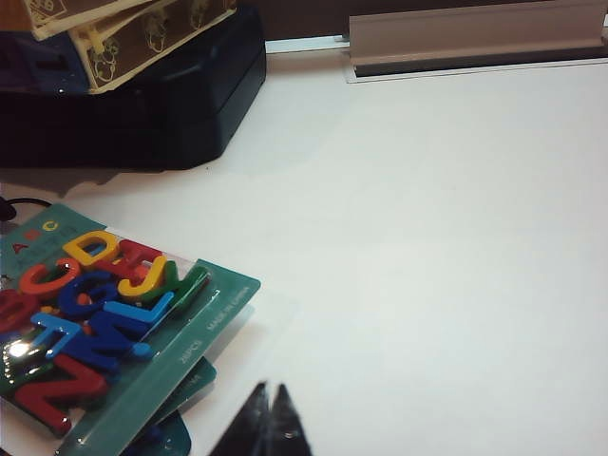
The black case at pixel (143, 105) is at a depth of 0.373 m.
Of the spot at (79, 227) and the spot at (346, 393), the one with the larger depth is the spot at (79, 227).
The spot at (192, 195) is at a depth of 0.378 m.
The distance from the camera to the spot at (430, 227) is 0.320 m.
